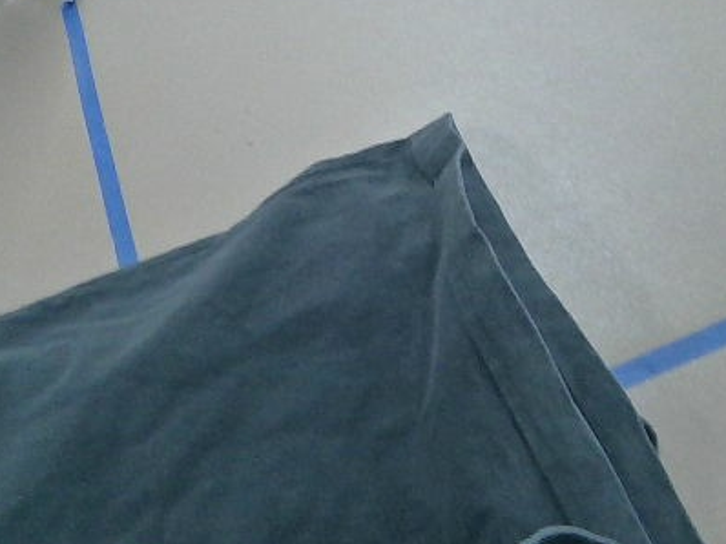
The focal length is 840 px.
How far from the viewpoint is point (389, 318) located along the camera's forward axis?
35.1cm

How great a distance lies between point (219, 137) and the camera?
43.2 centimetres

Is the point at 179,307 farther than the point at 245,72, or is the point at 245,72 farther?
the point at 245,72

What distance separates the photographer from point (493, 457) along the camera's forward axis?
0.311 metres

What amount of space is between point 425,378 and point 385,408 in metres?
0.020

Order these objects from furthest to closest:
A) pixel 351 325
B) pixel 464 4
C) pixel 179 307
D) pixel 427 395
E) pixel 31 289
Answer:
pixel 464 4, pixel 31 289, pixel 179 307, pixel 351 325, pixel 427 395

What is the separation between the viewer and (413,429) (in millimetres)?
325

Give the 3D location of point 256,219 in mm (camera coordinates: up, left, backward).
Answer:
(24, 49, -392)

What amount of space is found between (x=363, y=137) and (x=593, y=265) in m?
0.130

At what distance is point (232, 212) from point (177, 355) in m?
0.078

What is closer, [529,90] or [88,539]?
[88,539]

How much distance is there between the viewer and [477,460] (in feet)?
1.024

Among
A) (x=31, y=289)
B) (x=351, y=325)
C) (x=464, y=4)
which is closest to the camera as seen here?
(x=351, y=325)

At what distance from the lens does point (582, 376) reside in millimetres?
311

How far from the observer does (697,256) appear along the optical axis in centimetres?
33.9

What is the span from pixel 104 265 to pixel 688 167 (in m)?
0.270

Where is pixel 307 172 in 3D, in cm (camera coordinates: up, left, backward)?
(4.7, 2.6, -39.9)

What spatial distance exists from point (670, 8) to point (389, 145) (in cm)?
15.3

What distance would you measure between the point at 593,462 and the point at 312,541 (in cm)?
10.7

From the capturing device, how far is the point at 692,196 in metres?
0.354

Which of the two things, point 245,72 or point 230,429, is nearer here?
point 230,429

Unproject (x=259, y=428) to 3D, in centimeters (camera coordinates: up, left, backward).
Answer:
(-6.3, 4.1, -33.8)

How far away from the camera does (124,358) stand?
0.370 metres
